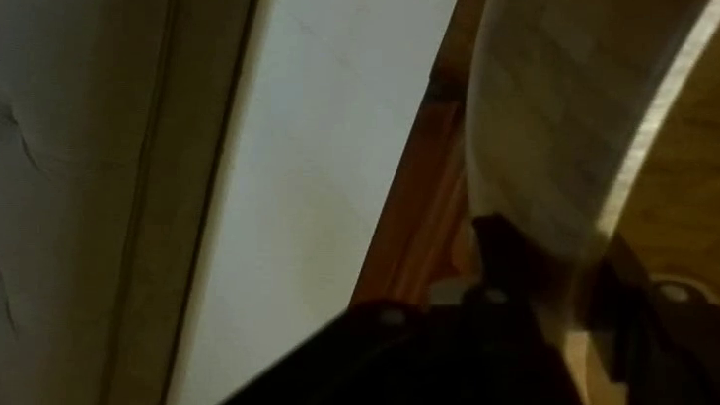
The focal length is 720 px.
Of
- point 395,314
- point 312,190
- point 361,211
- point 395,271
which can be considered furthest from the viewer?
point 312,190

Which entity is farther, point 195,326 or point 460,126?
point 195,326

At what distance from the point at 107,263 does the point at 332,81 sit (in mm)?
290

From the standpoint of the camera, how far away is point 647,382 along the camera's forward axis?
0.390ft

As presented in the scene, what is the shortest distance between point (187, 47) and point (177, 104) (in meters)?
0.05

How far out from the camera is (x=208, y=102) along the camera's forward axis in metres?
0.65

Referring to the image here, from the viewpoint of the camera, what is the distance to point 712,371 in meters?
0.10

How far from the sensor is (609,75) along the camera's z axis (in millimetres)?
124

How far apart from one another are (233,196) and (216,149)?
48 millimetres

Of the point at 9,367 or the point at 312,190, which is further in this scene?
the point at 9,367

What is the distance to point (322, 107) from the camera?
54.9 centimetres

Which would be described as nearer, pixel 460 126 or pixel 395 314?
pixel 395 314

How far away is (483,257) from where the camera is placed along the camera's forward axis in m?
0.15

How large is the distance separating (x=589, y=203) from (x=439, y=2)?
33.2 centimetres

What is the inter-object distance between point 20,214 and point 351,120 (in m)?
0.32

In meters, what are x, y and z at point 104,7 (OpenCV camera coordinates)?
(-0.190, -0.146, 0.552)

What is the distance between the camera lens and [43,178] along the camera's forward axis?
62.2 centimetres

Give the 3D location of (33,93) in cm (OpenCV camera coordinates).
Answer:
(-26.1, -8.9, 60.0)

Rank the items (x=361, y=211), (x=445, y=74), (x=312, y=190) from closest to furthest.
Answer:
1. (x=445, y=74)
2. (x=361, y=211)
3. (x=312, y=190)

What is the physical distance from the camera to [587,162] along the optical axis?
129 mm

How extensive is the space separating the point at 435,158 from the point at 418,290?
0.06 metres

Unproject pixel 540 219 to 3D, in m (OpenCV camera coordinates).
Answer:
(0.037, 0.003, 0.144)

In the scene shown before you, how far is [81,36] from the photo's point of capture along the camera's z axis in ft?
1.85
